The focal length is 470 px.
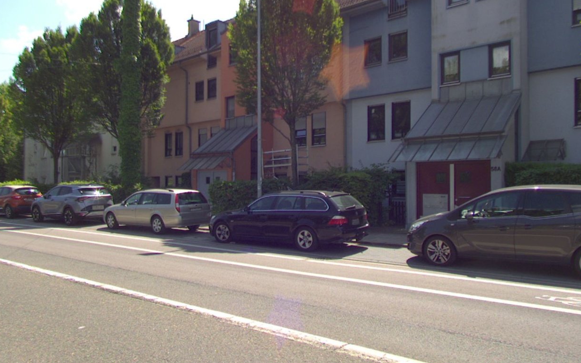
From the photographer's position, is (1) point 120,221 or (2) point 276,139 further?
(2) point 276,139

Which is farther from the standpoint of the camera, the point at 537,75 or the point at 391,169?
the point at 391,169

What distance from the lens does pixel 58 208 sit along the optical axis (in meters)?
18.9

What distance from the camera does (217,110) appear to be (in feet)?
86.1

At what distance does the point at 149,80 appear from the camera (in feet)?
78.2

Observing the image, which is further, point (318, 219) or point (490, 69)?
point (490, 69)

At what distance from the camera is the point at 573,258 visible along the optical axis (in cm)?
850

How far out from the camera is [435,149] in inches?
579

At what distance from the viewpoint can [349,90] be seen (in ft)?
67.1

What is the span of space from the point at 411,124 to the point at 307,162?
4.34 m

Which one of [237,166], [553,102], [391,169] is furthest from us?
[237,166]

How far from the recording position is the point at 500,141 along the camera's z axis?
13.9 m

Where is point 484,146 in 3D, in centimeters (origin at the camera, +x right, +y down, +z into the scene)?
(566, -99, 1426)

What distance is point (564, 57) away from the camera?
603 inches

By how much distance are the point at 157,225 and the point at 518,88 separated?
40.8 ft

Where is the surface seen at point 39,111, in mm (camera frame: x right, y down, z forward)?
(-14765, -4011, 26842)

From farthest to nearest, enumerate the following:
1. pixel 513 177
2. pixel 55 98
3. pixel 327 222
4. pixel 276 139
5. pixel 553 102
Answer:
pixel 55 98, pixel 276 139, pixel 553 102, pixel 513 177, pixel 327 222

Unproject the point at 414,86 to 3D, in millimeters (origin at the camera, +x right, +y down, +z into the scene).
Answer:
(4753, -3576, 18579)

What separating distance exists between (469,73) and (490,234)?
8.95m

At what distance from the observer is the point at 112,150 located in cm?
3416

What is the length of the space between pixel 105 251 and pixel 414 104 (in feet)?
42.5

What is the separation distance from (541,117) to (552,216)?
8480 mm

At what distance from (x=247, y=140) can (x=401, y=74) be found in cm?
763
